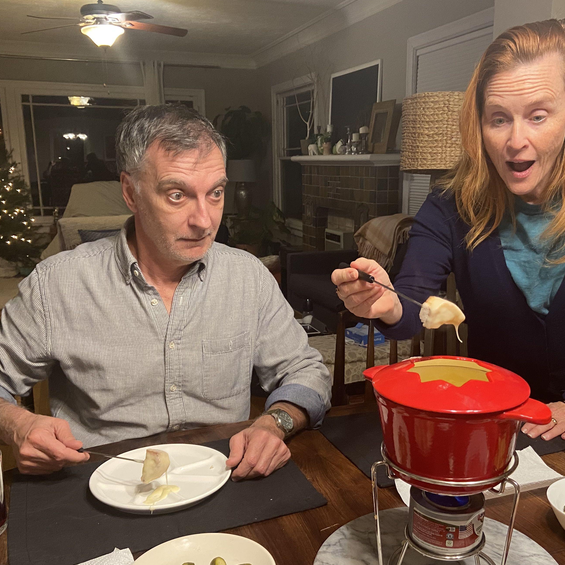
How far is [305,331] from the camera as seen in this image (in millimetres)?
1150

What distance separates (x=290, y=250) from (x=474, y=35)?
515 mm

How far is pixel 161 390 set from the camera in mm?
1066

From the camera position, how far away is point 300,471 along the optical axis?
31.7 inches

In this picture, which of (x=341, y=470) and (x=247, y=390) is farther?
(x=247, y=390)

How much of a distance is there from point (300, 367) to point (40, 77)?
76 cm

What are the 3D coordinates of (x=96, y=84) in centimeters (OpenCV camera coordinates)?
(-35, -37, 105)

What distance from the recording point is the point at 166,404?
1071 mm

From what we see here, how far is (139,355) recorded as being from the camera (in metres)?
1.06

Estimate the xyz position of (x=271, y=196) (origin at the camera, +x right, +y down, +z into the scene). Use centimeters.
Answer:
(-2, -16, 103)

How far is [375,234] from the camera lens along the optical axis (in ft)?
3.70

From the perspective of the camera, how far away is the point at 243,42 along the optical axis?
1.00 m

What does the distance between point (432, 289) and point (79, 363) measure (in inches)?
27.3

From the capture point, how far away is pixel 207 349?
1.08 m

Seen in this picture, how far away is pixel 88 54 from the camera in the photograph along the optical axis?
3.16 ft

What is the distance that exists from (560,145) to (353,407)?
625 millimetres

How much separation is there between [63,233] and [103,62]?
0.37 metres

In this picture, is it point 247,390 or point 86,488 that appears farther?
point 247,390

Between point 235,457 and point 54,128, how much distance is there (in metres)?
0.75

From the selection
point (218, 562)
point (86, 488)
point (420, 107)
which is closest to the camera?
point (218, 562)

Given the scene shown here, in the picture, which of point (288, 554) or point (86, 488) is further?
point (86, 488)

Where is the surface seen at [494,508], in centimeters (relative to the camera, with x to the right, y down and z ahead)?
(30, 32, 71)

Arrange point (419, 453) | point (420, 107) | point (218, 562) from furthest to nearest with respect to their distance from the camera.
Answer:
point (420, 107) > point (218, 562) > point (419, 453)
